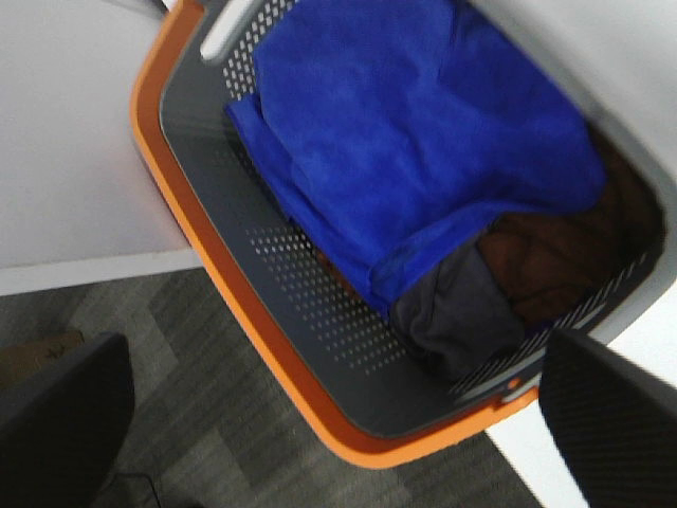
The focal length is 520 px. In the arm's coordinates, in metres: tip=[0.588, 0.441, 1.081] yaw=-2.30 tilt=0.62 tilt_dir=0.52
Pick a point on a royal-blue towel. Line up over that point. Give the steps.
Royal-blue towel: at (412, 139)
Going straight down, the gripper lands at: (573, 215)
Offset right in the picture ≈ -0.115 m
Offset up in the picture ≈ 0.053 m
Picture right, in the arm's axes = (cos(yaw), sin(yaw)) = (cos(-2.30), sin(-2.30)) = (-0.666, -0.746)
Picture up, in the arm's axes = (-sin(yaw), cos(yaw)) = (0.746, -0.666)
Move = offset right * picture right + offset up * picture up = -0.115 * (-0.666, -0.746) + 0.053 * (0.746, -0.666) = (0.116, 0.050) m
Goal = tip + move = (0.588, 0.441) + (0.116, 0.050) = (0.704, 0.491) m
Length of the move = sqrt(0.116^2 + 0.050^2) = 0.126 m
Lined up already (within 0.02 m)? 0.126 >= 0.02, so no
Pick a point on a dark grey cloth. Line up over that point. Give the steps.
Dark grey cloth: at (455, 319)
Going straight down, the gripper lands at: (573, 215)
Offset right in the picture ≈ -0.068 m
Offset up in the picture ≈ -0.081 m
Picture right, in the arm's axes = (cos(yaw), sin(yaw)) = (cos(-2.30), sin(-2.30)) = (-0.666, -0.746)
Picture up, in the arm's axes = (-sin(yaw), cos(yaw)) = (0.746, -0.666)
Move = offset right * picture right + offset up * picture up = -0.068 * (-0.666, -0.746) + (-0.081) * (0.746, -0.666) = (-0.015, 0.105) m
Goal = tip + move = (0.588, 0.441) + (-0.015, 0.105) = (0.573, 0.546) m
Length of the move = sqrt((-0.015)^2 + 0.105^2) = 0.106 m
Lined up already (within 0.02 m)? 0.106 >= 0.02, so no
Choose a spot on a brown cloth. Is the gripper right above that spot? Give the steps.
Brown cloth: at (561, 253)
Going straight down, the gripper lands at: (573, 215)
Offset right in the picture ≈ -0.004 m
Offset up in the picture ≈ -0.026 m
Picture right, in the arm's axes = (cos(yaw), sin(yaw)) = (cos(-2.30), sin(-2.30)) = (-0.666, -0.746)
Picture up, in the arm's axes = (-sin(yaw), cos(yaw)) = (0.746, -0.666)
Move = offset right * picture right + offset up * picture up = -0.004 * (-0.666, -0.746) + (-0.026) * (0.746, -0.666) = (-0.017, 0.020) m
Goal = tip + move = (0.588, 0.441) + (-0.017, 0.020) = (0.571, 0.461) m
Length of the move = sqrt((-0.017)^2 + 0.020^2) = 0.026 m
Lined up (within 0.02 m)? 0.026 >= 0.02, so no
